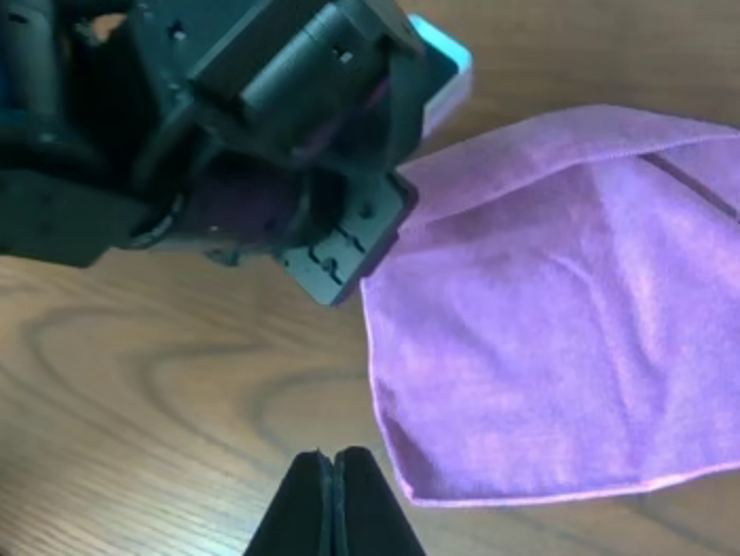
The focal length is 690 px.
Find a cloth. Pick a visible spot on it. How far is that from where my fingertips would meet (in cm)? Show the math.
Where the fingertips would meet: at (322, 500), depth: about 9.5 cm
Cloth: at (618, 356), depth: about 40.3 cm
Ahead = object depth - fingertip depth = 40.3 - 9.5 = 30.8 cm
Right of the fingertips: about 17.4 cm
Down from the fingertips: about 2.9 cm
Straight-line distance = sqrt(ahead^2 + right^2 + down^2) = sqrt(30.8^2 + 17.4^2 + 2.9^2) = 35.5 cm
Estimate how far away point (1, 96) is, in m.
0.172
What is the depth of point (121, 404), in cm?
50.0
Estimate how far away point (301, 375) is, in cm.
46.4
